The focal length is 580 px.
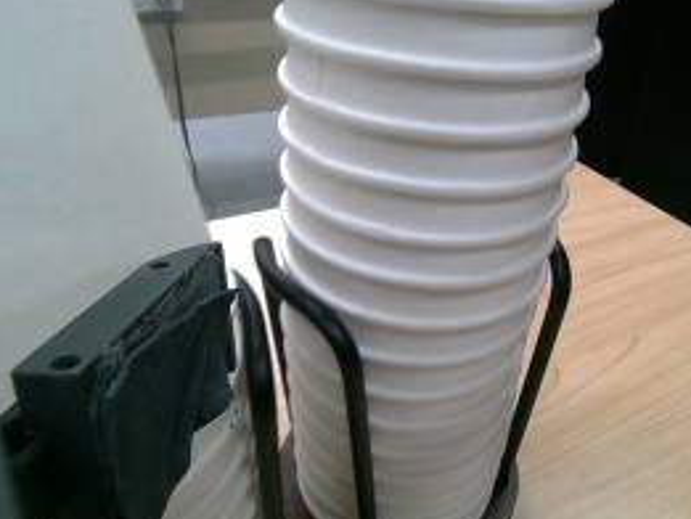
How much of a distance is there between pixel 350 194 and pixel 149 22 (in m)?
1.427

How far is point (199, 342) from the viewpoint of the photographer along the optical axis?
89mm

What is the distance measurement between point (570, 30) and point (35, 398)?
122 mm

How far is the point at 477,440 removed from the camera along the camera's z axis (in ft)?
0.643

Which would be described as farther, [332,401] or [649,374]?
[649,374]

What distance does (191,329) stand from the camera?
0.086m

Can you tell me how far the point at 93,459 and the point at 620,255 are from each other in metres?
0.418

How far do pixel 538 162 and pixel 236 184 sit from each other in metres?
1.923

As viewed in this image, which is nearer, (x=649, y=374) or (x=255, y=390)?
(x=255, y=390)

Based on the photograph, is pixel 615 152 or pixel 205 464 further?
pixel 615 152

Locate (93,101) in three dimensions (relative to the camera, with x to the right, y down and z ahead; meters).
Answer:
(-0.043, -0.027, 0.105)

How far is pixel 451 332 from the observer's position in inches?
6.26

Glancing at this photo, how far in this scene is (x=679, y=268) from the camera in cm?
39.7

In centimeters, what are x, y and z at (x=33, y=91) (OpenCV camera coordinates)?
(-4.8, -2.6, 9.7)

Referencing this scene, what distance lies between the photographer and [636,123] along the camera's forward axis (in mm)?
1262

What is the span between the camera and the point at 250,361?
0.145 metres

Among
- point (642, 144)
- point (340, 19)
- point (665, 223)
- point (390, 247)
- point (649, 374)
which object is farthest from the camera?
point (642, 144)

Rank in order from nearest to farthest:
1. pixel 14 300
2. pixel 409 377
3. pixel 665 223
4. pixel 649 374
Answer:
pixel 14 300
pixel 409 377
pixel 649 374
pixel 665 223

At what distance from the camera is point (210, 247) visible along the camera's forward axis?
0.102m

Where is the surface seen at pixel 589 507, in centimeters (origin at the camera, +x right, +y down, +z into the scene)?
(10.9, 11.2, 24.5)

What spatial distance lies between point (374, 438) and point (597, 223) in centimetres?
34.4

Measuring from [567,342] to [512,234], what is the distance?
0.716 feet

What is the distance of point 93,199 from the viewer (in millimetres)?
108
